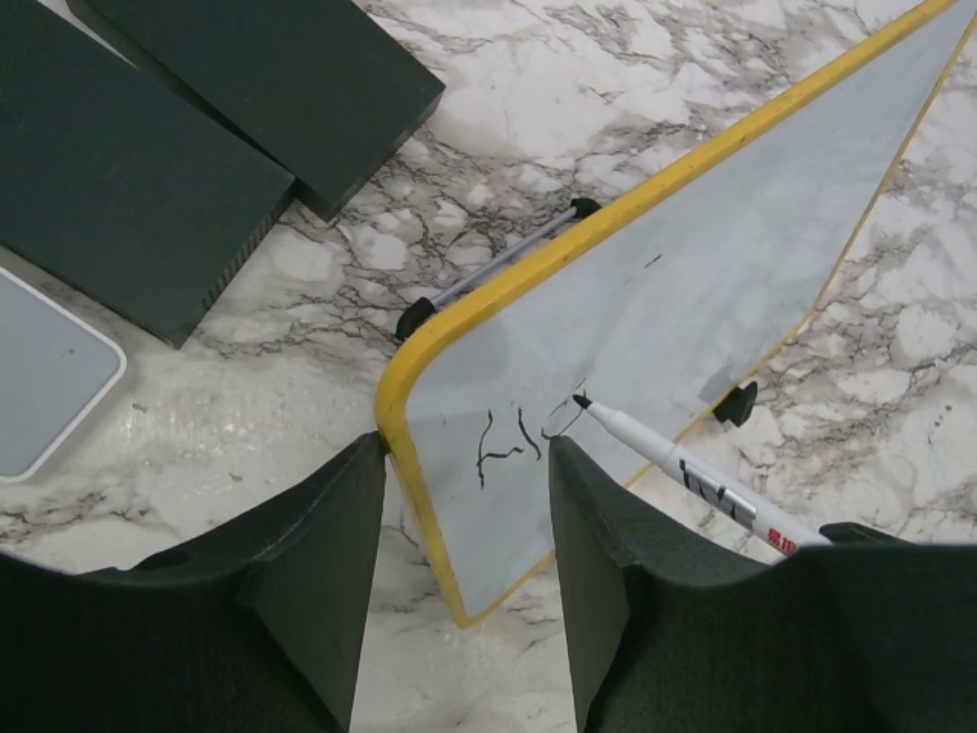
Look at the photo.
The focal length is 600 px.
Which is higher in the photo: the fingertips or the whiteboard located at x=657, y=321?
the whiteboard located at x=657, y=321
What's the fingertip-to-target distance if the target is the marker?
8.3 centimeters
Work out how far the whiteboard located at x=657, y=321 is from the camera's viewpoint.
21.0 centimeters
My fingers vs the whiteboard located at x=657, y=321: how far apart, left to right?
right 6.4 centimeters
